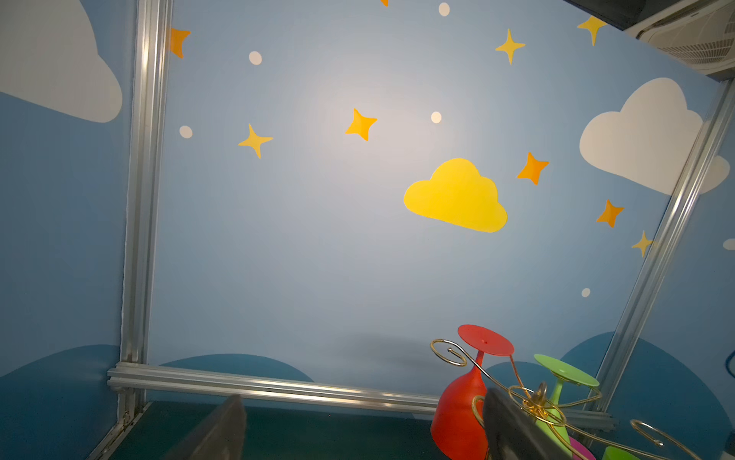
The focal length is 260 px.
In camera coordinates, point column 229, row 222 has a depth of 492 mm.
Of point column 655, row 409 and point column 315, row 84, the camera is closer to point column 315, row 84.
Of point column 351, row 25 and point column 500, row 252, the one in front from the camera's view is point column 351, row 25.
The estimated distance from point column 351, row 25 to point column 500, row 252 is 535 mm.
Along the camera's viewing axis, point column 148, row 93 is 423 mm out.
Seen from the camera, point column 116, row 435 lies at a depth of 466 mm.
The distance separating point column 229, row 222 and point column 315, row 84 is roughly 287 mm.
